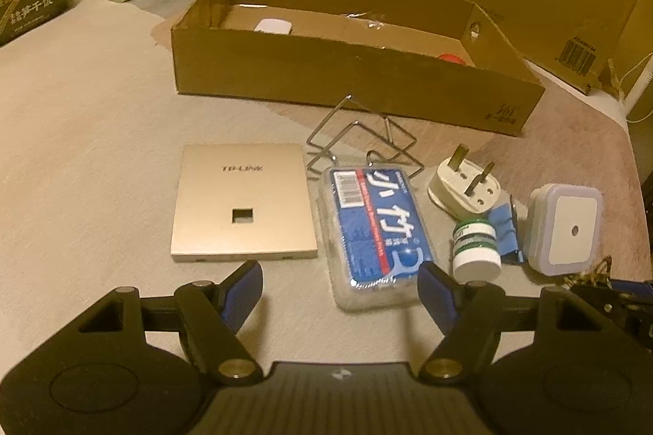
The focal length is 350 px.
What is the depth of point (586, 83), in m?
0.457
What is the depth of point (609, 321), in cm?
6.5
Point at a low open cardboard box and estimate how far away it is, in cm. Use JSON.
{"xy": [351, 71], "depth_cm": 27.3}
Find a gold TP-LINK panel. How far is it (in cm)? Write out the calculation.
Pixel: (243, 206)
Edge pixels: (175, 203), (311, 201)
Size in pixels = sqrt((311 - 175)^2 + (203 - 201)^2) = 136 px
True size ≈ 8.6 cm
Distance from the camera = focal length * true size / size in pixels = 350 * 8.6 / 136 = 22.1 cm
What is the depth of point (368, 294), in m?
0.177
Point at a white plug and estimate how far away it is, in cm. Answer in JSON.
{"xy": [464, 187], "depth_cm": 24.4}
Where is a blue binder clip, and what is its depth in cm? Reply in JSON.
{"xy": [505, 234], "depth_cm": 23.0}
